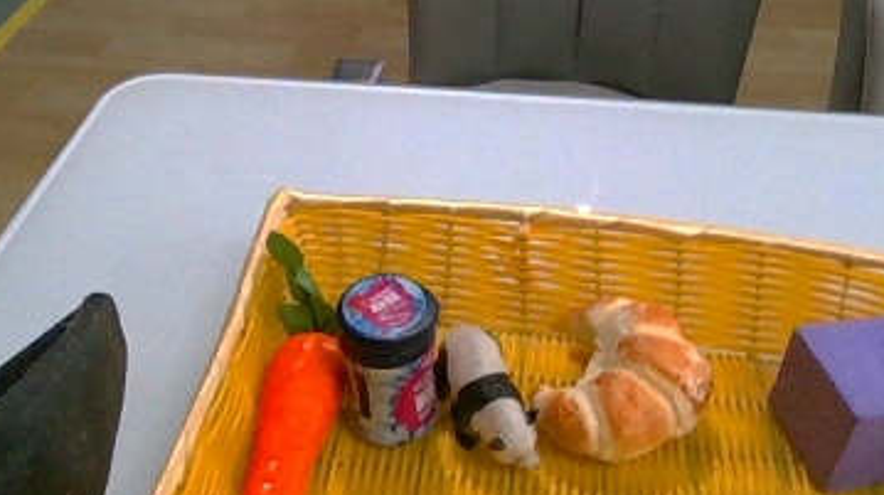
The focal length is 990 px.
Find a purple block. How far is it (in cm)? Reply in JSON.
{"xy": [850, 400], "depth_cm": 45.0}
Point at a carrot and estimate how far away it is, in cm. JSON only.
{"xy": [284, 476], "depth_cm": 45.1}
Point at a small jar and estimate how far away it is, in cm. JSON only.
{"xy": [390, 358], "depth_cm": 45.5}
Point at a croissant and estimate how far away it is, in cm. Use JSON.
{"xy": [629, 385], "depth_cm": 47.9}
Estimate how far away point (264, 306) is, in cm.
51.2
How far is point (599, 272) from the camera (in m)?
0.56
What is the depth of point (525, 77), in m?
1.18
